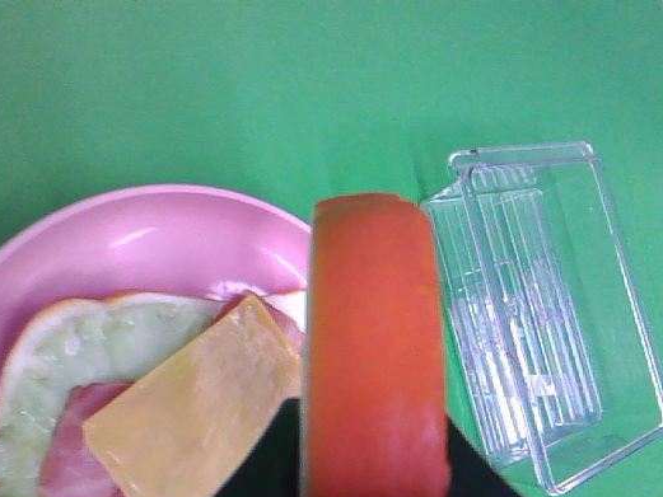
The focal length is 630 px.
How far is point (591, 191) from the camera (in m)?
0.46
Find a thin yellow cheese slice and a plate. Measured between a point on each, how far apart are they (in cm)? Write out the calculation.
Thin yellow cheese slice: at (173, 437), depth ≈ 24.4 cm
Plate: at (173, 238), depth ≈ 28.6 cm
Gap across the image ≈ 8.1 cm
Depth gap = 28.6 - 24.4 = 4.2 cm
Total distance = √(gap across the image² + depth gap²) = √(8.1² + 4.2²) = 9.1 cm
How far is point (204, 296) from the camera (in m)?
0.29
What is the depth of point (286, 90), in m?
0.36
